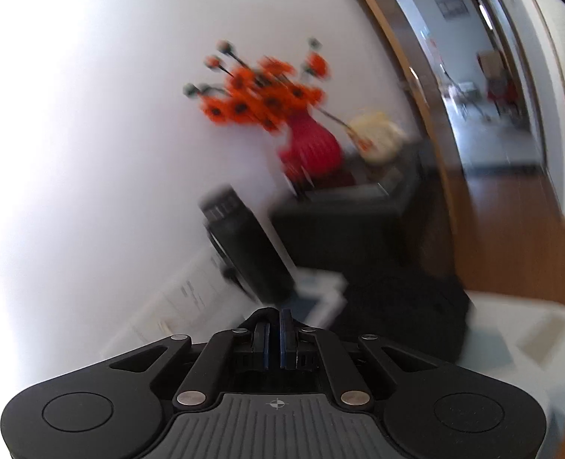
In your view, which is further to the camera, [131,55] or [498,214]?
[498,214]

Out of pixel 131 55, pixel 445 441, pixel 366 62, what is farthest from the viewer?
pixel 366 62

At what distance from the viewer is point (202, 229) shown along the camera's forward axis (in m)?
0.495

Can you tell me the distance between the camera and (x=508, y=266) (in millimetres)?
1223

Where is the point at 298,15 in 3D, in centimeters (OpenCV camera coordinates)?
(6.0, -71.1, 71.9)

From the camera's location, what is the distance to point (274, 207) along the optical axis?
58.5 centimetres

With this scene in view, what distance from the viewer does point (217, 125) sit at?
0.523 m

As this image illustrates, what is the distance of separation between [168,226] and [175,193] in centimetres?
6.1

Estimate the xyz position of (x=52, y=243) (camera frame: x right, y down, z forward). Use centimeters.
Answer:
(-35.6, 1.4, 32.5)

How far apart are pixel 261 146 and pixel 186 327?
39.9 cm

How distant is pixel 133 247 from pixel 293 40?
2.313 feet

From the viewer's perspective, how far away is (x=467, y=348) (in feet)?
1.085

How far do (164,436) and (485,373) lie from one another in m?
0.421

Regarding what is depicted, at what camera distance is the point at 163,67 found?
456 mm

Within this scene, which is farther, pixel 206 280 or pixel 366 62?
pixel 366 62

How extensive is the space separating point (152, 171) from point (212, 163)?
0.391 feet

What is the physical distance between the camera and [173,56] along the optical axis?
47.0 centimetres

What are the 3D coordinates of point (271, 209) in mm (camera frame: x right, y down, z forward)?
(-22, -42, 586)

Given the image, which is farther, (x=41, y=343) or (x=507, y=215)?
(x=507, y=215)

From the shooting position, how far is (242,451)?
3.8 cm

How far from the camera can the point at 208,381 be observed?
0.197 ft

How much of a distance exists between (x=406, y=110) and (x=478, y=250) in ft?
3.434

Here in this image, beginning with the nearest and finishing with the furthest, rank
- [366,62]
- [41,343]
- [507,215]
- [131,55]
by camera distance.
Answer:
[41,343] < [131,55] < [366,62] < [507,215]
